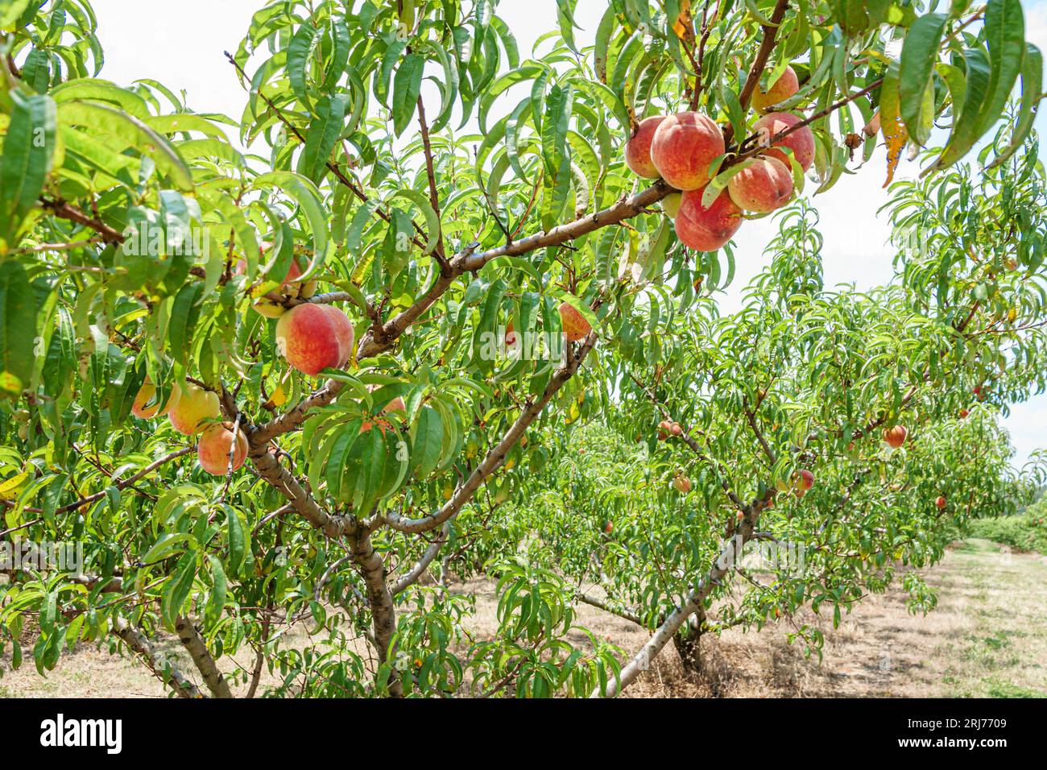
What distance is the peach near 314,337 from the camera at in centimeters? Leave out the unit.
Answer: 82.8
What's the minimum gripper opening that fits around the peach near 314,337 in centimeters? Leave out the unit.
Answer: 7.7
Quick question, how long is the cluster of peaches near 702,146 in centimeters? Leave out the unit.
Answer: 16.8
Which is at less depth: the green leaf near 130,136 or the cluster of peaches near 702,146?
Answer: green leaf
